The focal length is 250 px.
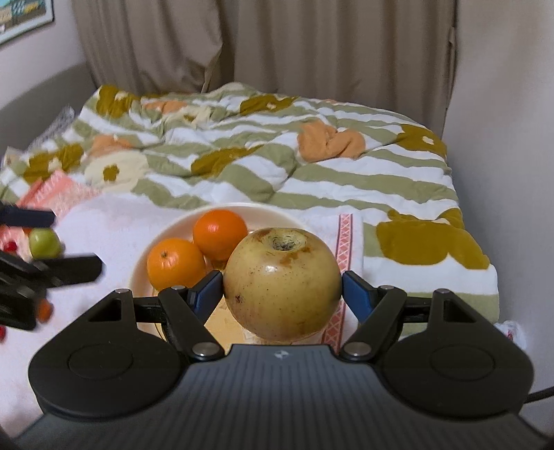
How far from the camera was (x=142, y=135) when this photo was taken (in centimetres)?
88.7

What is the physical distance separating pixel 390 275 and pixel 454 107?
0.932 m

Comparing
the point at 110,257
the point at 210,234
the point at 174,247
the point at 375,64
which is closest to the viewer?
the point at 174,247

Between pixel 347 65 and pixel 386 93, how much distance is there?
24.6 cm

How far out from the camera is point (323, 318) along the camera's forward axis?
0.117 meters

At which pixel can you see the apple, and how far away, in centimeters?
(281, 282), 11.2 centimeters

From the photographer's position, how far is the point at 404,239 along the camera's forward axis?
1.362 feet

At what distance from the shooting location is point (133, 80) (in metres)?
1.263

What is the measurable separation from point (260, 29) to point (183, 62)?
448 millimetres

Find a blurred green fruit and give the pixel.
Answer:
(44, 243)

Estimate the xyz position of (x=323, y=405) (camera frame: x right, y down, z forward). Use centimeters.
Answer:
(0.8, 3.7, 3.9)

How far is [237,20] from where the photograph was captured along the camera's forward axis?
99.6 cm

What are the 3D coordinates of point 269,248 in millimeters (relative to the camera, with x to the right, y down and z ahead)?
(-5, 17, 123)

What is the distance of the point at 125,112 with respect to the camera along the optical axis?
0.922 m

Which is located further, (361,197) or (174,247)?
(361,197)

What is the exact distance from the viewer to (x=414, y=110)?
1.135 m

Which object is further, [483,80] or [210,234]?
[483,80]

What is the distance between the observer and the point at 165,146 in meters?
0.835

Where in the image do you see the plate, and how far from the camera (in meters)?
[139,266], 0.234 meters

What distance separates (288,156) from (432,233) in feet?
1.453
